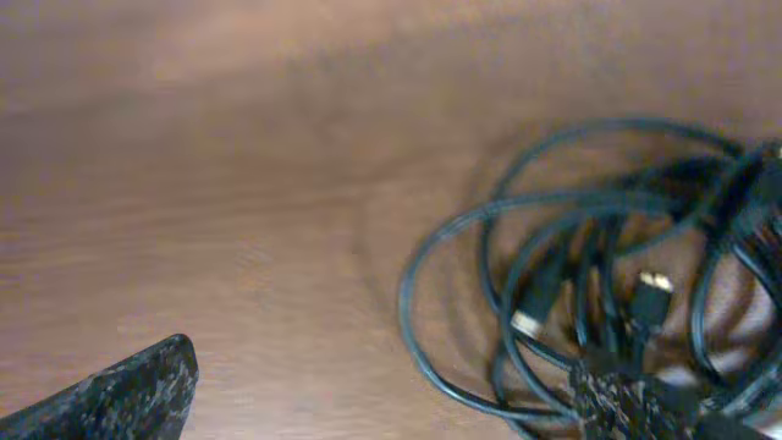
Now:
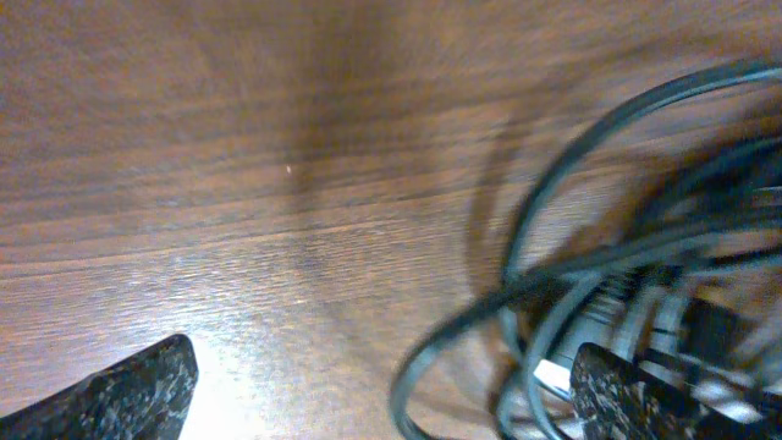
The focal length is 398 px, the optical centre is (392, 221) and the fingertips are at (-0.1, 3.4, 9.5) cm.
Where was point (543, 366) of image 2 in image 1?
[515, 316]
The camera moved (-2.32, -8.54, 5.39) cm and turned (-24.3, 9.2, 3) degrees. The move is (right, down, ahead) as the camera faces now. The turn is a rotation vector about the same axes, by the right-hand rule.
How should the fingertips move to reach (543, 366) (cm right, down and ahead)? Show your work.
Match in image 1: (515, 316)
Lens distortion: small
Without the rotation = (515, 316) rotated by (24.3, -9.2, -3) degrees = (447, 139)
Shift in y = 139 - 366 = -227 px
Pixels from centre = 139 - 221 = -82 px
Depth = (focal length * move down - pixels from centre * move ahead) / shift = (398 * (-8.54) - (-82) * 5.39) / (-227) = (-3398.92 - (-441.98)) / (-227) = -2956.94 / (-227) = 13.0 cm
Right of the camera = (x - centre x) * depth / focal length = (543 - 392) * 13.0 / 398 = 4.9 cm
Down from the camera = (y - centre y) * depth / focal length = (366 - 221) * 13.0 / 398 = 4.7 cm
From the fingertips = (right, down, depth) - fingertips = (4.9, 4.7, 13.0) - (-0.1, 3.4, 9.5) = (5.0, 1.3, 3.5) cm
Between the fingers? no
